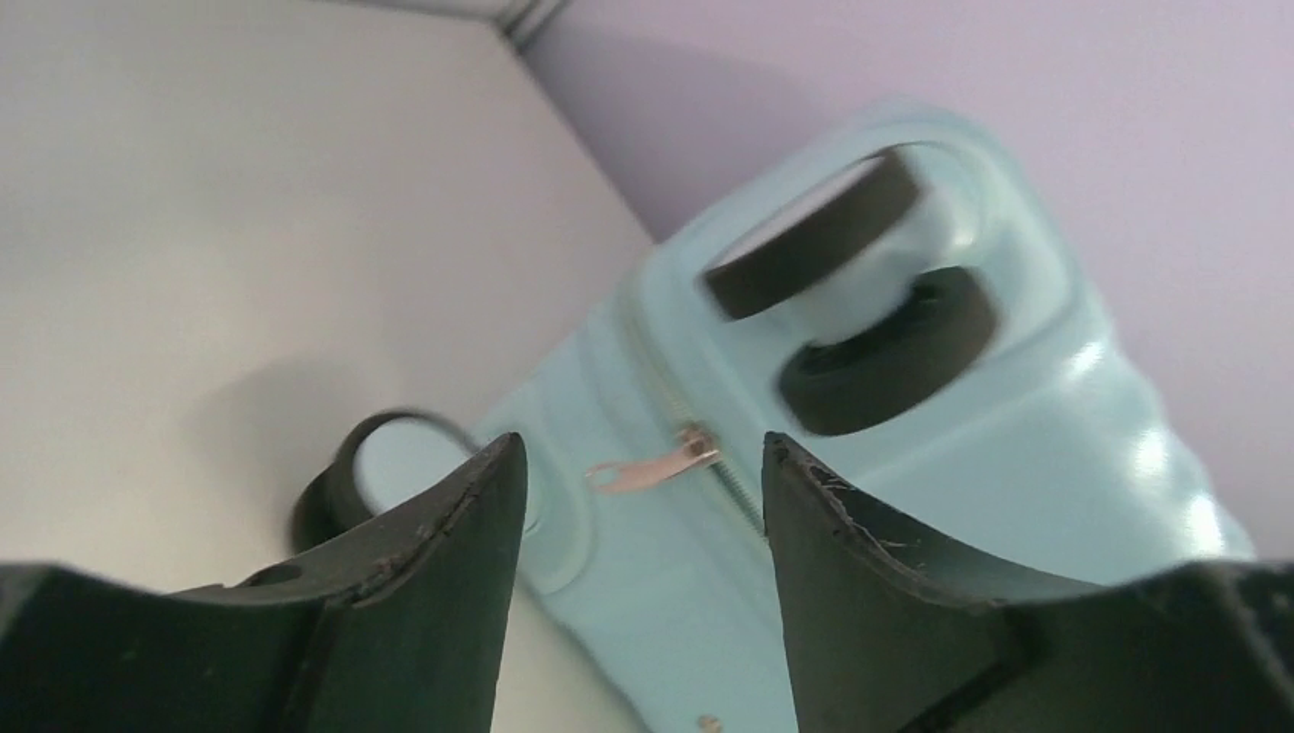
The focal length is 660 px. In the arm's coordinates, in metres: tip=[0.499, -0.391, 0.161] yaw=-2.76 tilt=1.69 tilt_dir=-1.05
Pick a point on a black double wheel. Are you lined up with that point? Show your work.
Black double wheel: at (893, 344)
Spot straight below the gripper: (327, 651)
Offset right in the picture ≈ 0.023 m
Offset up in the picture ≈ 0.012 m
Picture right, in the arm's axes = (cos(yaw), sin(yaw)) = (cos(-2.76), sin(-2.76)) = (-0.928, -0.372)
Picture up, in the arm's axes = (-sin(yaw), cos(yaw)) = (0.372, -0.928)
Move = offset right * picture right + offset up * picture up = 0.023 * (-0.928, -0.372) + 0.012 * (0.372, -0.928) = (-0.017, -0.020) m
Target = tip + move = (0.499, -0.391) + (-0.017, -0.020) = (0.482, -0.411) m
Length of the move = sqrt((-0.017)^2 + (-0.020)^2) = 0.026 m
Lined up (within 0.02 m)? 0.026 >= 0.02, so no
